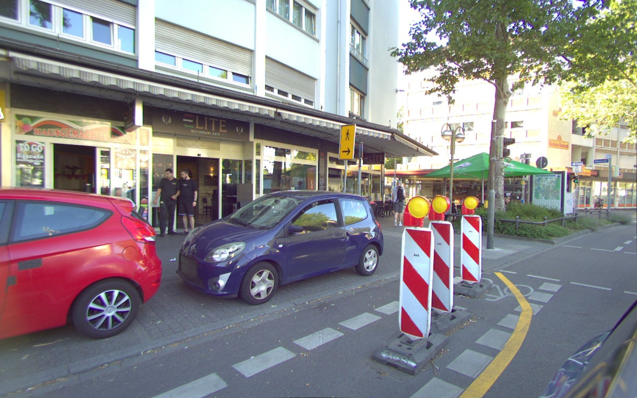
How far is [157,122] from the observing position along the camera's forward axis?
896 cm

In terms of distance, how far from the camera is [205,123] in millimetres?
9860

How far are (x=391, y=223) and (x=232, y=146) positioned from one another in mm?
7237

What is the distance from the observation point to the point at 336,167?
52.7 feet

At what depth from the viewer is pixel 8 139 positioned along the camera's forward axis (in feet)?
23.0

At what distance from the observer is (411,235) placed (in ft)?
34.5

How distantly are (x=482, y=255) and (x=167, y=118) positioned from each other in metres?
8.86

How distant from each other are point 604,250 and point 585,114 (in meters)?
24.3

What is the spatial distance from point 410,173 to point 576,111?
14.2 meters

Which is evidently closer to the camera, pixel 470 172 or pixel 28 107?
pixel 28 107

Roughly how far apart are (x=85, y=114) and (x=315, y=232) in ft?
21.7

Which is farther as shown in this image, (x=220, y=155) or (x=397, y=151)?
(x=397, y=151)

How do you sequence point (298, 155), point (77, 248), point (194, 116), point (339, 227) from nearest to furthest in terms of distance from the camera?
point (77, 248) < point (339, 227) < point (194, 116) < point (298, 155)

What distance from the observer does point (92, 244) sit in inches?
128

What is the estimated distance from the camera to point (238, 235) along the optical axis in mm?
4398

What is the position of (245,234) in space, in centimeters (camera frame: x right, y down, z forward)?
(-92, 51, 440)

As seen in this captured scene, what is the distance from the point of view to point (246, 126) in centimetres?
1078

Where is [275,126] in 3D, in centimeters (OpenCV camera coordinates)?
(-137, -232, 1165)

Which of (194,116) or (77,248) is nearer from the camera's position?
(77,248)

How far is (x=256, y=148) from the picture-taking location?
11.1 meters

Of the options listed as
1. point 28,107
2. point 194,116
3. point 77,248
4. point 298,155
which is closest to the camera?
point 77,248

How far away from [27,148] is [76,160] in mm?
6115

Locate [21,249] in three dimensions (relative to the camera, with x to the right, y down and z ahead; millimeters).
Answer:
(-2533, 454, 2853)
